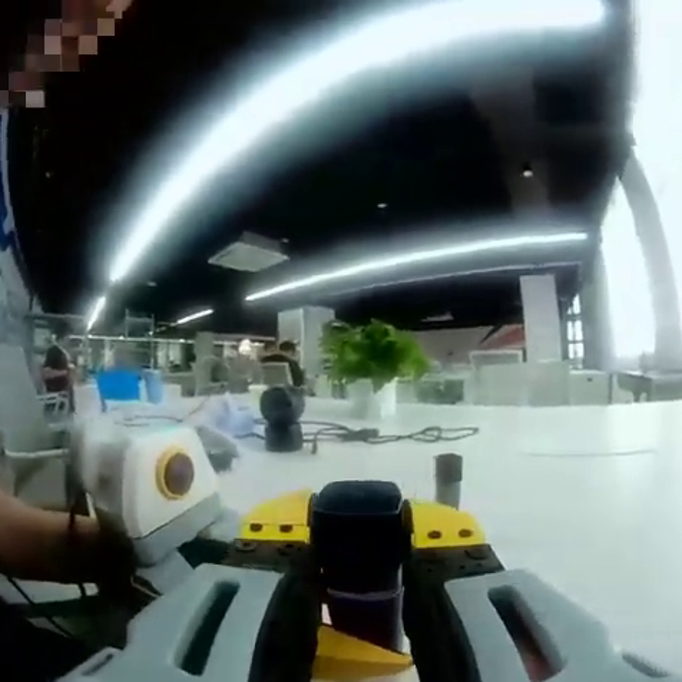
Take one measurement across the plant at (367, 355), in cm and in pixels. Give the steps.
Real size ≈ 30.8 cm
Edge pixels: (326, 357), (423, 353)
Size in pixels = sqrt((423 - 326)^2 + (357 - 353)^2) = 97 px
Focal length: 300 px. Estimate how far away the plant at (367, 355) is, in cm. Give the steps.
Depth = focal length * real size / size in pixels = 300 * 30.8 / 97 = 95.3 cm
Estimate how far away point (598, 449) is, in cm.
43.6
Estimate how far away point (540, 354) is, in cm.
426.0
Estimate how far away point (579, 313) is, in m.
4.176
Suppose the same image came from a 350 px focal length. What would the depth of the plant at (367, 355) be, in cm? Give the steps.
Depth = focal length * real size / size in pixels = 350 * 30.8 / 97 = 111.1 cm
